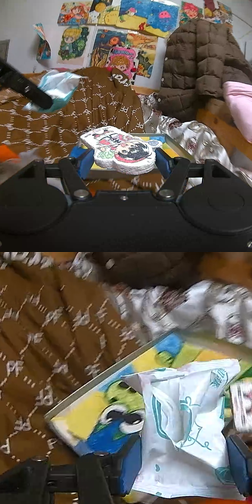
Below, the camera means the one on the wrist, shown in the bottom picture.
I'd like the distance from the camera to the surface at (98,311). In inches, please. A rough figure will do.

23 in

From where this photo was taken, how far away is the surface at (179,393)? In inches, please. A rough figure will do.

6 in

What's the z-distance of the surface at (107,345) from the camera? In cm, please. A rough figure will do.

58 cm

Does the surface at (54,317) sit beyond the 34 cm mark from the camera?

yes

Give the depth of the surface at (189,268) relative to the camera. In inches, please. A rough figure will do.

29 in

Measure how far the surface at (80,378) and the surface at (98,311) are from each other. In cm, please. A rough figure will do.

14 cm

